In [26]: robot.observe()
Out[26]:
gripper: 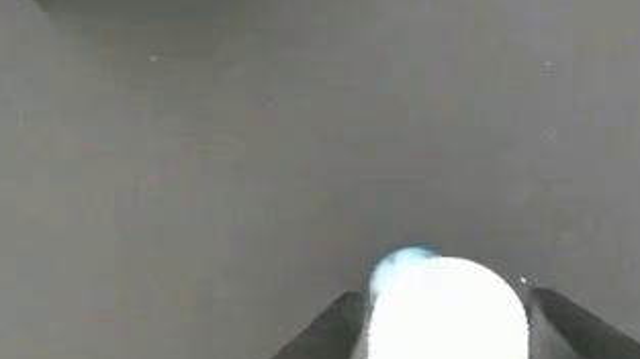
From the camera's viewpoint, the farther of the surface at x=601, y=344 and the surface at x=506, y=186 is the surface at x=506, y=186.
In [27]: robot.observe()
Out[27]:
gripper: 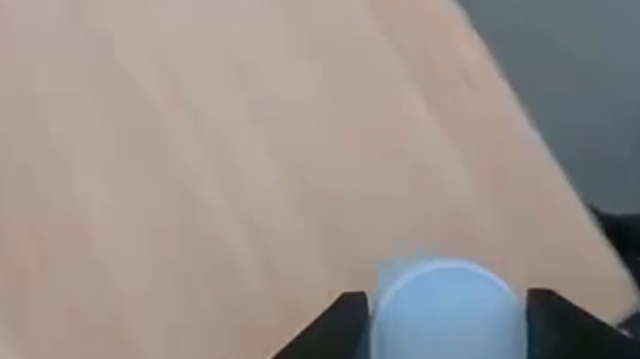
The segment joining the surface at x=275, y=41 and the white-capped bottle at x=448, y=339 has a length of 4 in.
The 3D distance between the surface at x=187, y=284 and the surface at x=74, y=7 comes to 3 in.
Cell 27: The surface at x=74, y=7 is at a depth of 7 in.
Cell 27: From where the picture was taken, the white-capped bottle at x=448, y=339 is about 4 in away.
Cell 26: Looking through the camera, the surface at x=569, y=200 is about 6 in away.
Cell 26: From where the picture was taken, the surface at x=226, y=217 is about 6 in away.
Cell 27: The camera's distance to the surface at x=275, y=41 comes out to 7 in.
